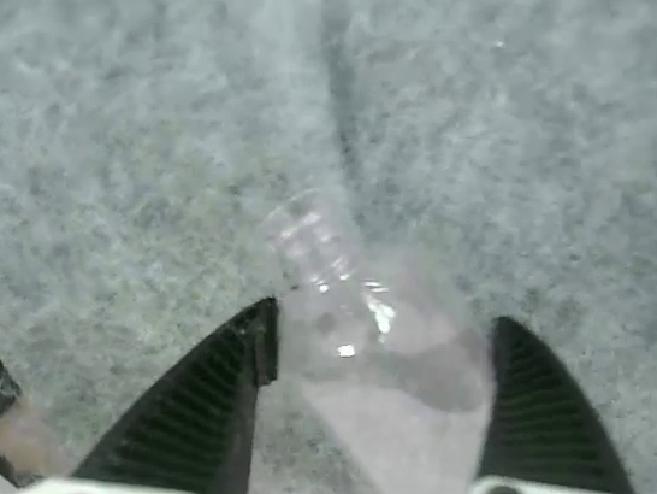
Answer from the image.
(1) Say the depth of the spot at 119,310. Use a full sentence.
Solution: Seen from the camera, the spot at 119,310 lies at a depth of 15.0 centimetres.
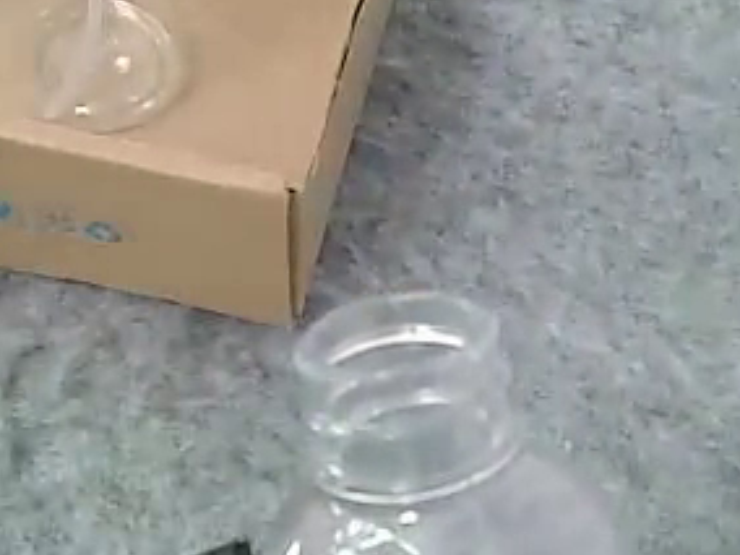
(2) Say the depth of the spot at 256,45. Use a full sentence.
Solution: Seen from the camera, the spot at 256,45 lies at a depth of 31.0 centimetres.
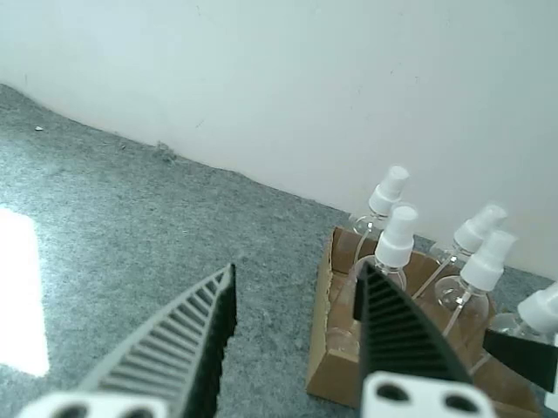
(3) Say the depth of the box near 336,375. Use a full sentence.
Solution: Seen from the camera, the box near 336,375 lies at a depth of 30.4 centimetres.
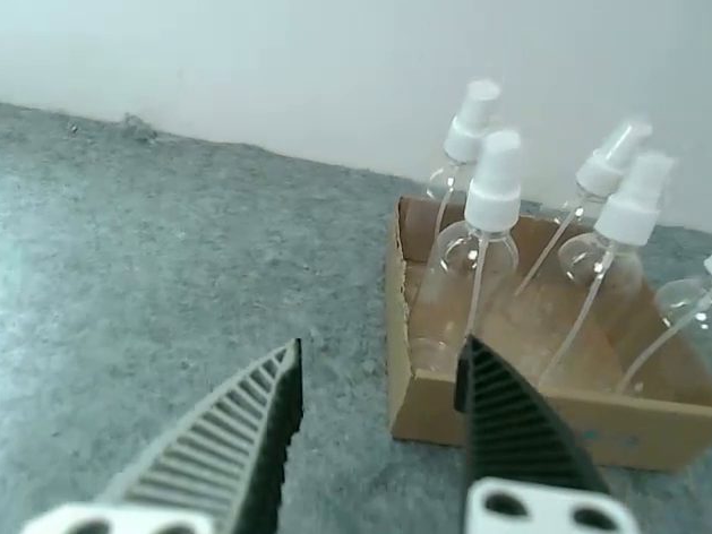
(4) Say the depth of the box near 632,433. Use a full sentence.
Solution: Seen from the camera, the box near 632,433 lies at a depth of 25.7 centimetres.
